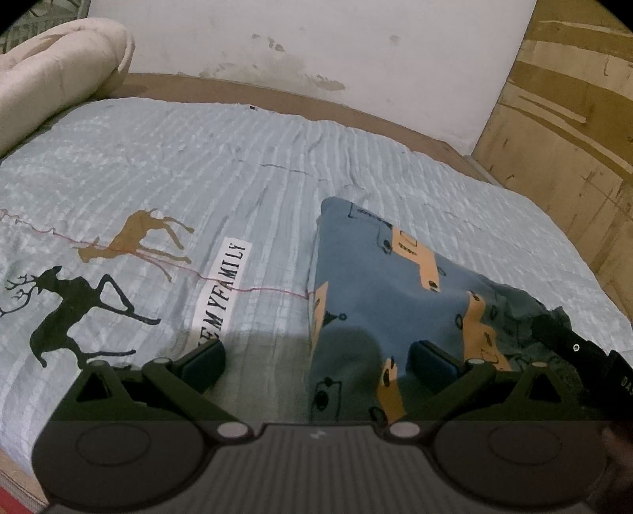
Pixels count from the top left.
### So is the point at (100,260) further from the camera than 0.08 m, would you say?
Yes

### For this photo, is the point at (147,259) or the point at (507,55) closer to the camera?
The point at (147,259)

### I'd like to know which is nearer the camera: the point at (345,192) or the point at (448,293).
The point at (448,293)

